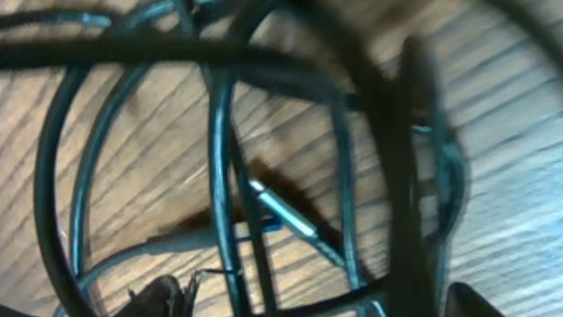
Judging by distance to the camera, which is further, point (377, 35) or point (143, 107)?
point (143, 107)

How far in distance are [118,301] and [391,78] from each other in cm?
15.1

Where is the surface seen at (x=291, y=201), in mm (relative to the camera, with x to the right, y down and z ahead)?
(4, 13, 175)

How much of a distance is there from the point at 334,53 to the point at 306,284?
88mm

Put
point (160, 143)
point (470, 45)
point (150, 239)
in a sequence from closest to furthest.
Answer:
point (470, 45) → point (160, 143) → point (150, 239)

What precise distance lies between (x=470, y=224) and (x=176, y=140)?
0.095 metres

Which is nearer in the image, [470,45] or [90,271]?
[470,45]

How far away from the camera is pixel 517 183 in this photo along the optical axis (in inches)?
5.86

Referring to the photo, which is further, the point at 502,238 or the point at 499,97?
the point at 502,238

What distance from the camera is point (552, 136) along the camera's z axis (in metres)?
0.139

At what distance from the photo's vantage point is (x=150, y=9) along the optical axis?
0.153 metres

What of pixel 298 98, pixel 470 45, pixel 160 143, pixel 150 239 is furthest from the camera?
pixel 150 239

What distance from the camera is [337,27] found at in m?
0.138

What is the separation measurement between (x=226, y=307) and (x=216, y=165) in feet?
0.292

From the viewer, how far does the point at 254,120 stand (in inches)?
6.44

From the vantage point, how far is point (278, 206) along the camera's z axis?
0.557 ft

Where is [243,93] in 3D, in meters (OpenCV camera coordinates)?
(-0.011, -0.019, 0.160)

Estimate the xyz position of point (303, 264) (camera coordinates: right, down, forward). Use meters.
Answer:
(0.008, 0.036, 0.188)

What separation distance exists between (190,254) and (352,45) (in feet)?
0.340

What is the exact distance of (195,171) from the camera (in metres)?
0.181

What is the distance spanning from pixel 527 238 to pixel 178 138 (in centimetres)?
11.1

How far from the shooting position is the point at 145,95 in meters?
0.171

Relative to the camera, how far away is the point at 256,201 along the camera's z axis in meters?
0.171
